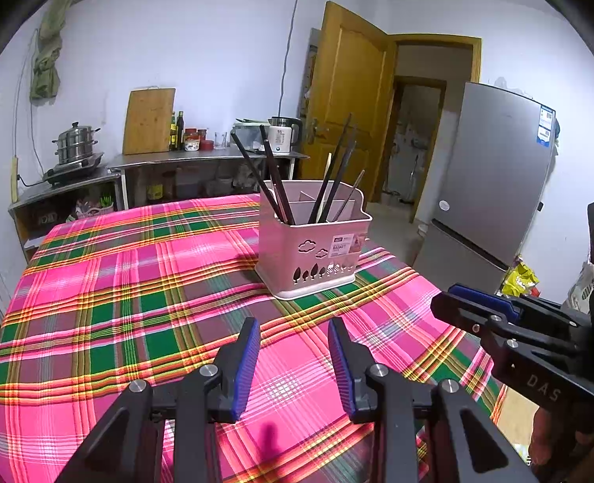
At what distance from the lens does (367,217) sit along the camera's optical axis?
0.354 m

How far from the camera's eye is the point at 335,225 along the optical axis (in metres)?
0.308

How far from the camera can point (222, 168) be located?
1585 mm

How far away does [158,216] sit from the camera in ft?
1.692

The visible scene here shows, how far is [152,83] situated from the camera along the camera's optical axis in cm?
111.4

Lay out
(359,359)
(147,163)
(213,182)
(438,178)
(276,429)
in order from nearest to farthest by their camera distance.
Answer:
(359,359) < (276,429) < (147,163) < (213,182) < (438,178)

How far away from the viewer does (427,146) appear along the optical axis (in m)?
3.353

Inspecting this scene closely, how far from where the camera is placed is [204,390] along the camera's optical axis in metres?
0.063

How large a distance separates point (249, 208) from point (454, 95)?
9.778 ft

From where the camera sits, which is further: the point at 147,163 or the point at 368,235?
the point at 368,235

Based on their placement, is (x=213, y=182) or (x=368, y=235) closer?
(x=213, y=182)

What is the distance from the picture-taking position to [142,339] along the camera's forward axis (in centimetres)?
22.1

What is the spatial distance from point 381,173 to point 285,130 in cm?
240.8

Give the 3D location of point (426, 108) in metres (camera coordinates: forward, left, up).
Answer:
(2.756, -1.850, 1.973)

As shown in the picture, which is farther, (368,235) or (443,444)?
(368,235)

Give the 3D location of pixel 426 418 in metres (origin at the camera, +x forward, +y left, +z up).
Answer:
(0.056, -0.044, -0.058)

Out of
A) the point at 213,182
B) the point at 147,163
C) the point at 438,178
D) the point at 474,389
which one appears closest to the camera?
the point at 474,389

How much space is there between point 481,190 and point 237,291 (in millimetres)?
1103

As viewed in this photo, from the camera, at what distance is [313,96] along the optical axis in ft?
4.646

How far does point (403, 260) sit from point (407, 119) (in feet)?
8.280

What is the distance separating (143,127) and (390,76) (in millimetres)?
1955

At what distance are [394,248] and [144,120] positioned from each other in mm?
2315

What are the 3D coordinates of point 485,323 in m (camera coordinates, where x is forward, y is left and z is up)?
(0.102, -0.109, -0.044)
